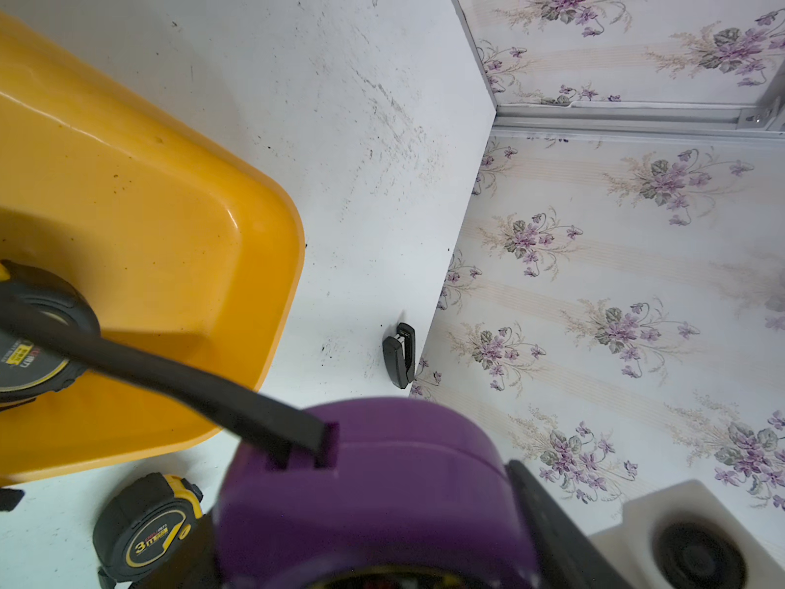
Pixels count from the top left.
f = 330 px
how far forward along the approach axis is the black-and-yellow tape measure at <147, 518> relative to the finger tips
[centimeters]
7.5cm

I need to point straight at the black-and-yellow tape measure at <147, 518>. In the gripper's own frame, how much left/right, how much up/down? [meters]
0.167m left, 0.147m down

